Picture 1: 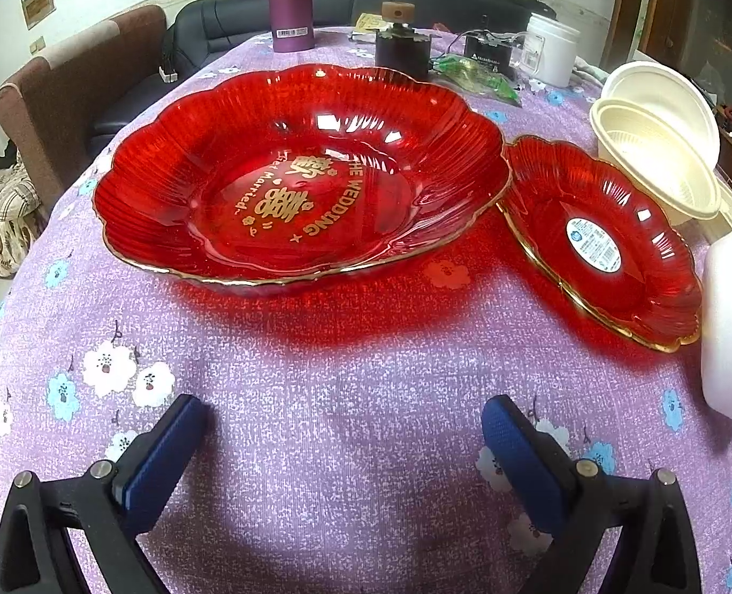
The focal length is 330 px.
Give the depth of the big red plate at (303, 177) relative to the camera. It's about 18cm away.
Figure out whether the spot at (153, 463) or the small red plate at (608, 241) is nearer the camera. The spot at (153, 463) is in front.
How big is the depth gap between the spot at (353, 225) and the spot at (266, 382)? The spot at (353, 225) is 5cm farther back.
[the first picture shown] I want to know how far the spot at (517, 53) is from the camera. The camera is 37cm from the spot at (517, 53).
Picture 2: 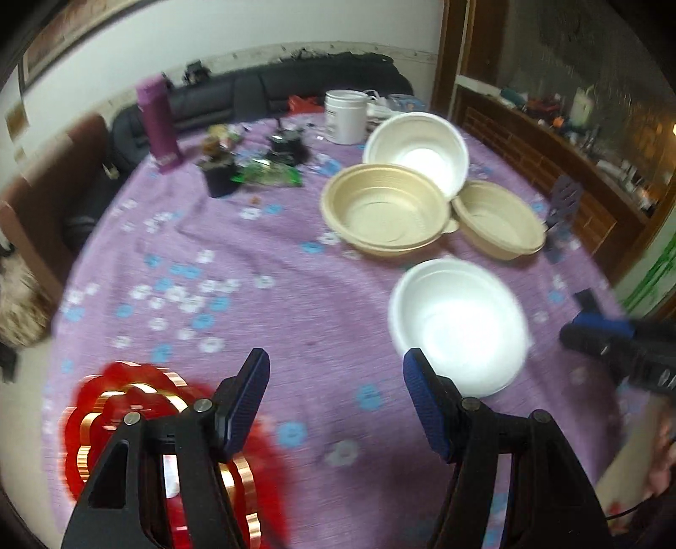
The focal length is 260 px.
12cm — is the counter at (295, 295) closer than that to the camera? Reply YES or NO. NO.
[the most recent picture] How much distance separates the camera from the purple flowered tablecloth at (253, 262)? It's 28cm away.
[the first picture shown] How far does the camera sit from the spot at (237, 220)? Around 16cm.
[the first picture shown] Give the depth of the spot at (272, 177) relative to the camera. Roughly 18cm from the viewpoint.
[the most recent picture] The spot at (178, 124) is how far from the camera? Somewhere near 100cm.
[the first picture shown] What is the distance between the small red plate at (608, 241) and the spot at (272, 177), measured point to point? Best guess: 21cm.
